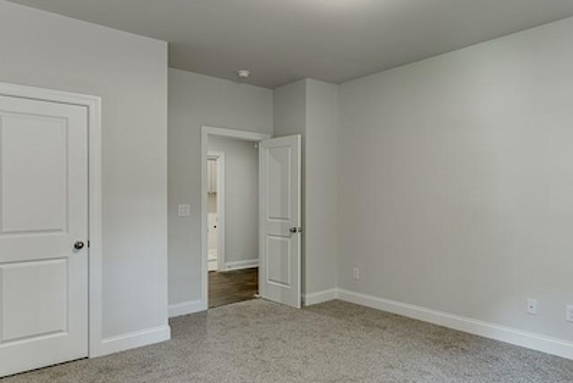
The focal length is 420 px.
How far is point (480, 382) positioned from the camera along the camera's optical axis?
2728 millimetres

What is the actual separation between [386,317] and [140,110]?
10.2ft

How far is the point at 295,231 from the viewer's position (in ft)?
16.3

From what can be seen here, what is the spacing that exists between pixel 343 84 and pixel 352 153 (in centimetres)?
88

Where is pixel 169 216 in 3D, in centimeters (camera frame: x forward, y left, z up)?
(481, 124, -27)

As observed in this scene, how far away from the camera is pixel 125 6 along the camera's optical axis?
3.28 m

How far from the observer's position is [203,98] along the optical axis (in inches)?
198

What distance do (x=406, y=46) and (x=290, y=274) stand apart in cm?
283

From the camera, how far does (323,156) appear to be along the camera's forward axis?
204 inches

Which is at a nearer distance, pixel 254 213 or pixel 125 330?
pixel 125 330

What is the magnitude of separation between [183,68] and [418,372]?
3.83 m

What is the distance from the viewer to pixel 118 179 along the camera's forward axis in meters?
3.77

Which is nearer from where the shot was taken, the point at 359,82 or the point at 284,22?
the point at 284,22

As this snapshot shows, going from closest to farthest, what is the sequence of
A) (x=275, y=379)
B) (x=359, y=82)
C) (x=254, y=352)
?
(x=275, y=379)
(x=254, y=352)
(x=359, y=82)

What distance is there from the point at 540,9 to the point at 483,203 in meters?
1.65

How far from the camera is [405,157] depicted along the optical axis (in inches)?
174

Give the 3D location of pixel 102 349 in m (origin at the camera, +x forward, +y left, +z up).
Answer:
(3.64, 1.45, -1.28)

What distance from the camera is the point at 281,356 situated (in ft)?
11.2

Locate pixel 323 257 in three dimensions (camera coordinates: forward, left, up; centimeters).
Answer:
(514, -47, -80)

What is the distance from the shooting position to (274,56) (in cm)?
427

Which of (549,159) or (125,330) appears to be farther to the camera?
(125,330)

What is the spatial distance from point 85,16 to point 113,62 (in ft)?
1.24

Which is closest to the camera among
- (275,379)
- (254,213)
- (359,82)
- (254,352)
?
(275,379)
